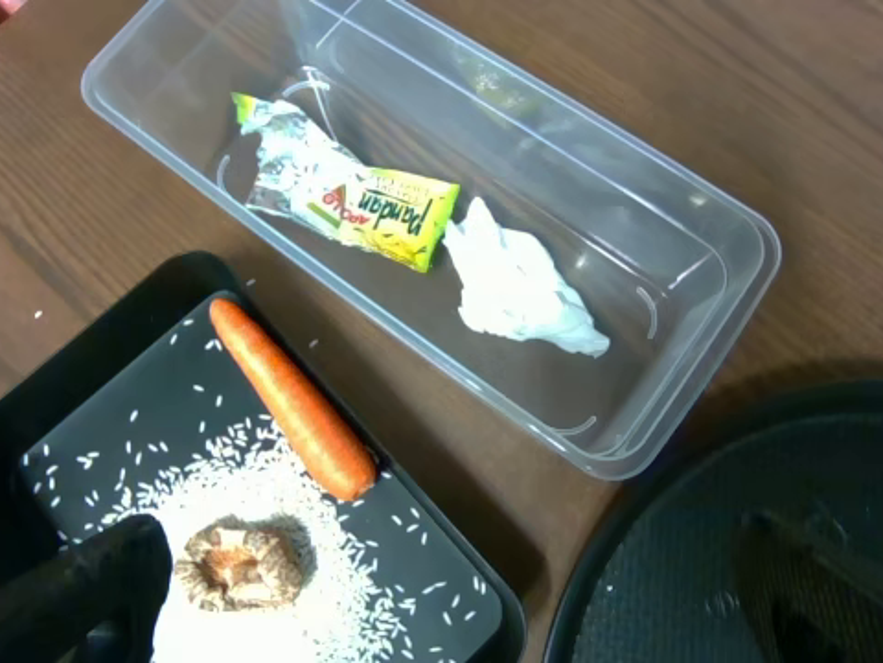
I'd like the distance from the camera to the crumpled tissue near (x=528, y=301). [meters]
0.32m.
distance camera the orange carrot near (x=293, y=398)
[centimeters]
32cm.
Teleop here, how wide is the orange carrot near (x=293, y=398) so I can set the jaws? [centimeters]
3cm.
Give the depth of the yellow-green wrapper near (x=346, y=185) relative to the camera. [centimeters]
35cm.
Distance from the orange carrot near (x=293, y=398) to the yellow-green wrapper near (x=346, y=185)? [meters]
0.13m.
